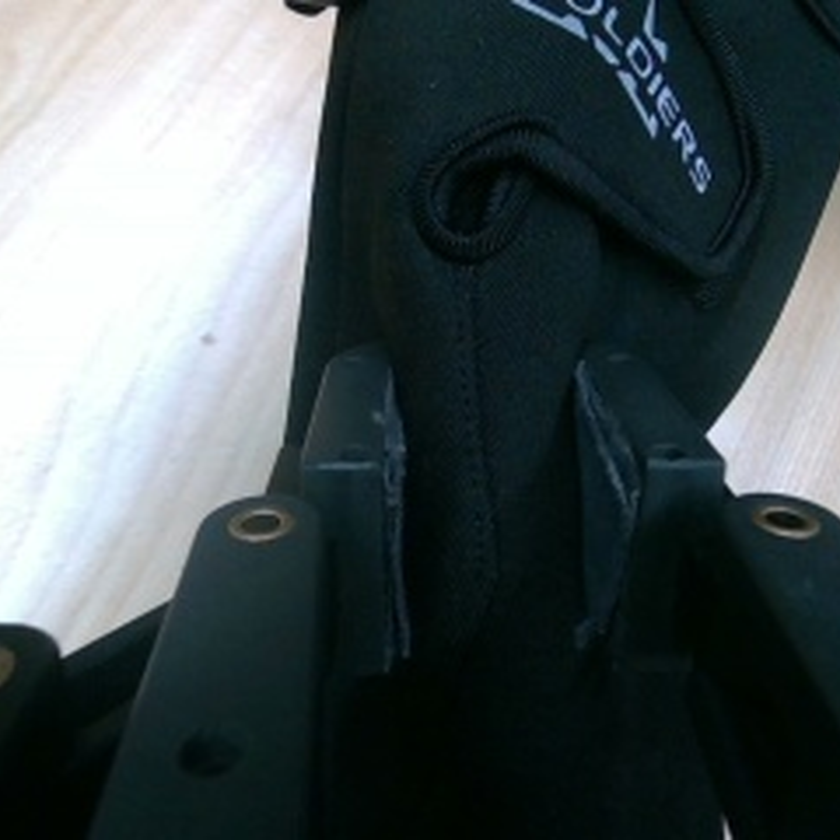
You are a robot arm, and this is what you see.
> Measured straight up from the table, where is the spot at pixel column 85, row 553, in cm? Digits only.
0.0
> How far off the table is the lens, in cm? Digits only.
23.3
